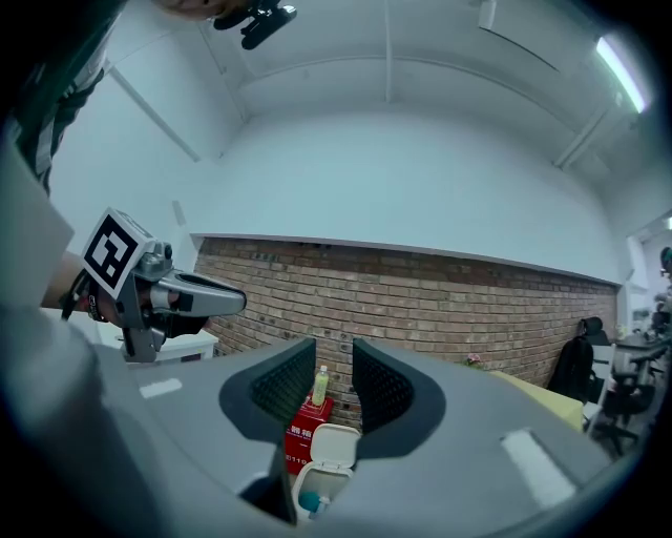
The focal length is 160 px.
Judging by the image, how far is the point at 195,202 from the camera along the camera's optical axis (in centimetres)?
113.5

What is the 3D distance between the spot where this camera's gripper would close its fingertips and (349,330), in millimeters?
807

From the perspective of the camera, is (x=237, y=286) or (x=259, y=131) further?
(x=259, y=131)

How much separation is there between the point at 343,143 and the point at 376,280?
3.391ft

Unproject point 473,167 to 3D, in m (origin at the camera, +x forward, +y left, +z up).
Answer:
(0.830, -0.984, 0.700)

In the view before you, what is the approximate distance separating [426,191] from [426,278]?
52.3 centimetres

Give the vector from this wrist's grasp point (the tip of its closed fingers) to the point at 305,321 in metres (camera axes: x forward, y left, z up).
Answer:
(0.789, 0.182, -0.282)

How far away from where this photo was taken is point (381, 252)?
3.055 ft

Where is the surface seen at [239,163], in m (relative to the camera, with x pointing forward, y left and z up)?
(1.196, 0.904, 0.940)

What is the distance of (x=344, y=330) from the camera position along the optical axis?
84.8cm

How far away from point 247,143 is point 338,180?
123.3 cm

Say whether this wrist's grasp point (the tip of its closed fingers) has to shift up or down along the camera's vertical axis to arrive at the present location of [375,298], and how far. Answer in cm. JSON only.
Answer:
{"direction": "down", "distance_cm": 14.3}

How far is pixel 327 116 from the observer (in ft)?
3.89

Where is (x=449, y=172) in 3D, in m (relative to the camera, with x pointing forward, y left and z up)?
(0.844, -0.756, 0.612)

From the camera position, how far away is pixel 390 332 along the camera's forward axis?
807 mm

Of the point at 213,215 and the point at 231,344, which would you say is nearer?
the point at 231,344

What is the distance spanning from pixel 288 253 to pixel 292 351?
3.257 ft

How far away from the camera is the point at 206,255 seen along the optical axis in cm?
116.1

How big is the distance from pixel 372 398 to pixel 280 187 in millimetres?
1190

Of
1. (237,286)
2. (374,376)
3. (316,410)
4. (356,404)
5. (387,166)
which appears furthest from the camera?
(237,286)

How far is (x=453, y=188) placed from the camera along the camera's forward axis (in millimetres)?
813

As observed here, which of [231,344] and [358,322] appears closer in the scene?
[358,322]

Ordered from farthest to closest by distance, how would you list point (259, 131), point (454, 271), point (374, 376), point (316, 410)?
point (259, 131), point (454, 271), point (316, 410), point (374, 376)

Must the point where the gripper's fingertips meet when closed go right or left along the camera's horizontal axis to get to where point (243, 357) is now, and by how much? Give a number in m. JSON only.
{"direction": "left", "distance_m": 0.043}

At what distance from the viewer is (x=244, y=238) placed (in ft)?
3.35

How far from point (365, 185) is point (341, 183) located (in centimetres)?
15.2

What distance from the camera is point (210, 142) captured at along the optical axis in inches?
44.56
